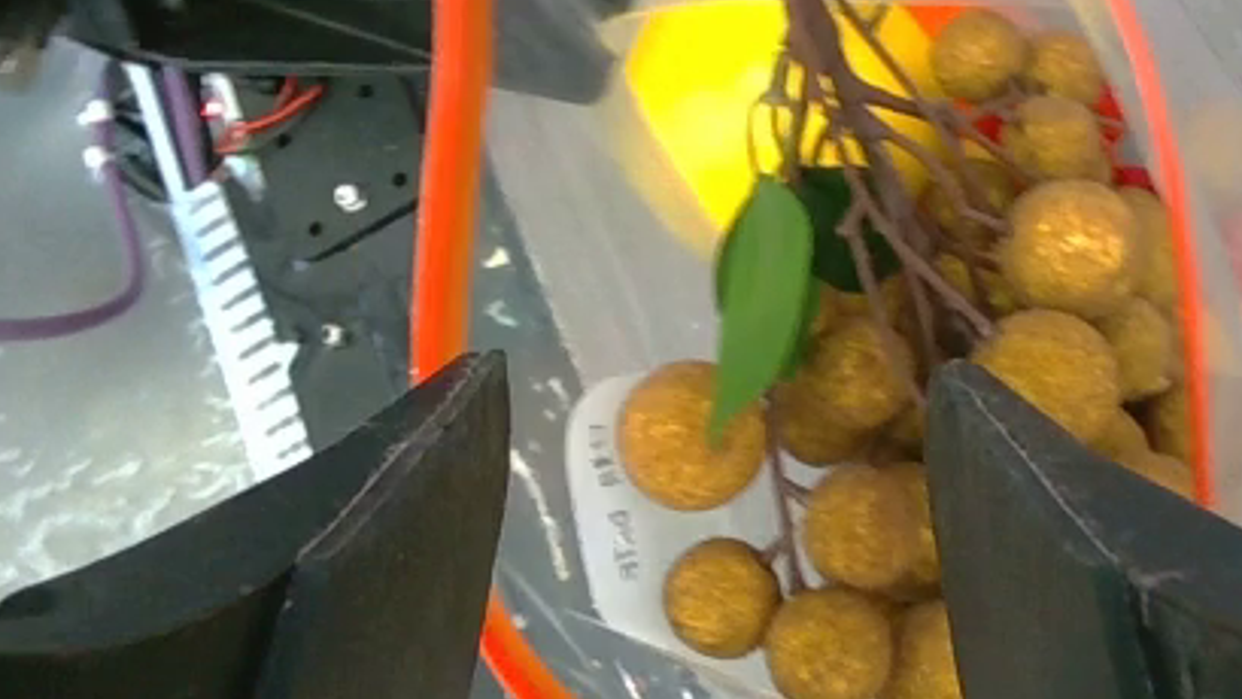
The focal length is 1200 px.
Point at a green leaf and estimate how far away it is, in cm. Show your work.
Position in the image: (763, 281)
Edge pixels: (760, 396), (772, 180)
Apparent size = √((772 - 760)² + (396 - 180)²) = 216 px
True size ≈ 3.7 cm
Depth = focal length × true size / apparent size = 1200 × 3.7 / 216 = 20.6 cm
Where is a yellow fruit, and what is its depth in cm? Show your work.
Position in the image: (724, 597)
Edge pixels: (693, 650), (746, 544)
Apparent size = √((746 - 693)² + (650 - 544)²) = 119 px
True size ≈ 2.0 cm
Depth = focal length × true size / apparent size = 1200 × 2.0 / 119 = 20.2 cm
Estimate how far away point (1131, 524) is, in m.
0.089
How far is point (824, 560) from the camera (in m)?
0.202
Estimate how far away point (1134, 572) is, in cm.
7.9
